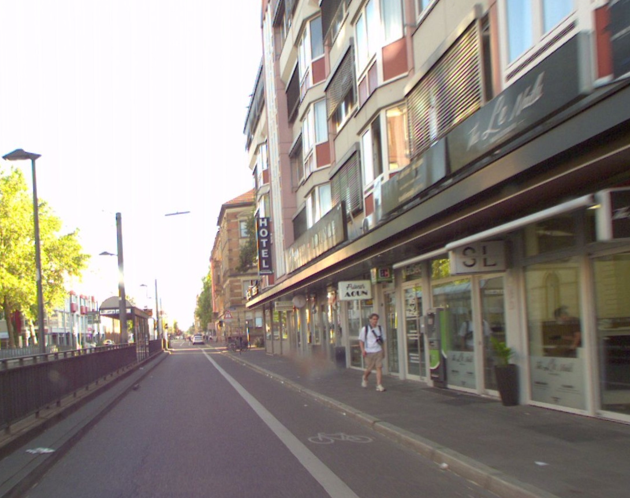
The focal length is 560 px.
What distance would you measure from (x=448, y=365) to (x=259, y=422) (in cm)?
494

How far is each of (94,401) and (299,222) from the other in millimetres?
15529

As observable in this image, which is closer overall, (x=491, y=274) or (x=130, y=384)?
(x=491, y=274)

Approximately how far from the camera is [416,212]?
35.9 feet

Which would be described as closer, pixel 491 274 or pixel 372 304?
pixel 491 274

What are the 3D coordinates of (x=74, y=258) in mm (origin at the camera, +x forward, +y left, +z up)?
(55697, 25343, -605)

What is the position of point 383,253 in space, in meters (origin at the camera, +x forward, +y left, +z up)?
(13.56, -1.38, -0.16)

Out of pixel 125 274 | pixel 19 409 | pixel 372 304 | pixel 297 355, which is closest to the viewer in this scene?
pixel 19 409

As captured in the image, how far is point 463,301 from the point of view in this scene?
39.1 feet

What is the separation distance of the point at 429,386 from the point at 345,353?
6.75m

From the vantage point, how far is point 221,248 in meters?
78.8

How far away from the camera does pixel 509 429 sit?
26.1 ft

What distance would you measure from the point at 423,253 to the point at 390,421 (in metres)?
4.88

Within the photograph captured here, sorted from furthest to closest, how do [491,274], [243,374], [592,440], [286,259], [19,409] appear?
1. [286,259]
2. [243,374]
3. [491,274]
4. [592,440]
5. [19,409]

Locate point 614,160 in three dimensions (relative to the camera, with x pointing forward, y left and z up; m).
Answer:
(7.20, -3.06, 0.86)

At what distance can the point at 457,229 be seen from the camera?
36.0 ft

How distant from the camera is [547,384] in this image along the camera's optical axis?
31.1ft

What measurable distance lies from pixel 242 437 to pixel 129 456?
6.08ft

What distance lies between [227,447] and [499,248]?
5.65 m

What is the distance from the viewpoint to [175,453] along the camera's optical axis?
6.82m

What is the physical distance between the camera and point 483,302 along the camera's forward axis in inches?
505

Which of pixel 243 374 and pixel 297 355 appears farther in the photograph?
pixel 297 355

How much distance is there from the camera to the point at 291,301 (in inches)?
1109
